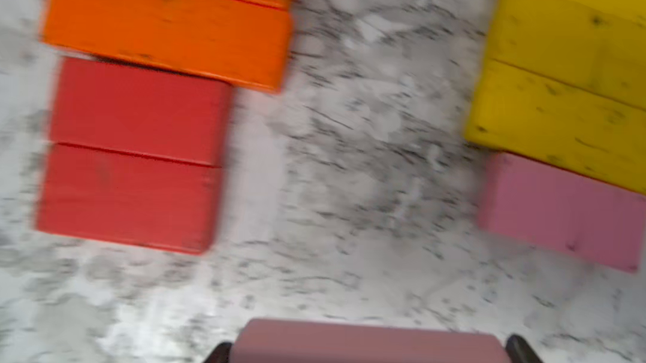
- gripper opening for the end pink rectangular block at (545, 205): 1.1 inches
- the end pink rectangular block at (545, 205) depth estimate: 6.0 inches
- approx. length of the end pink rectangular block at (545, 205): 2.4 inches
